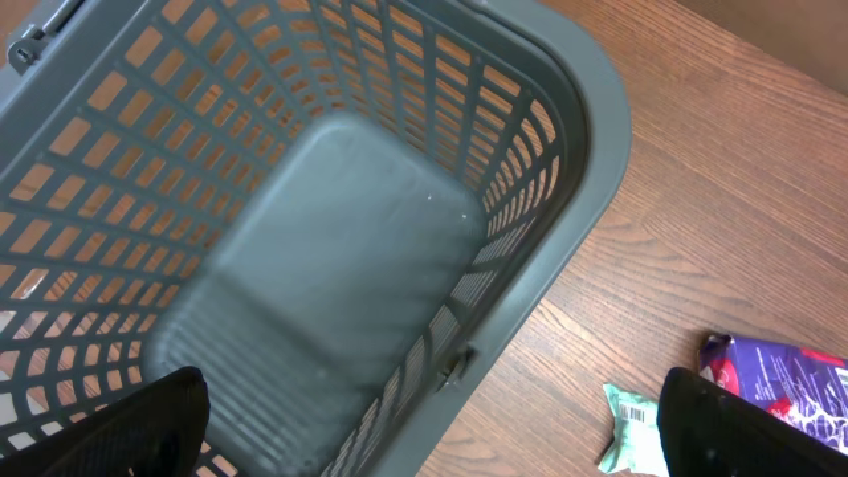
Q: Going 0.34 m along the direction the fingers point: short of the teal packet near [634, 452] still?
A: no
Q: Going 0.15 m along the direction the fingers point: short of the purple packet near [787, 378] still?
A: yes
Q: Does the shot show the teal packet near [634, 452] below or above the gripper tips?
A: below
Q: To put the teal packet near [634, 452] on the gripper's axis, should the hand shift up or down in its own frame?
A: down
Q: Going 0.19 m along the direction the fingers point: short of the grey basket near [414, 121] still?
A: yes
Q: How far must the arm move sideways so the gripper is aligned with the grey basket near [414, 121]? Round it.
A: left: 1 cm
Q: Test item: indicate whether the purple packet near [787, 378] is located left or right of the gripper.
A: right
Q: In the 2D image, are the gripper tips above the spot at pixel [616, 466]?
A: yes
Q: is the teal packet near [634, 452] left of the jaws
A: no
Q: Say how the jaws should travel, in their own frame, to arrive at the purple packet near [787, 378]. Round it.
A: right: 32 cm, down: 20 cm, forward: 21 cm
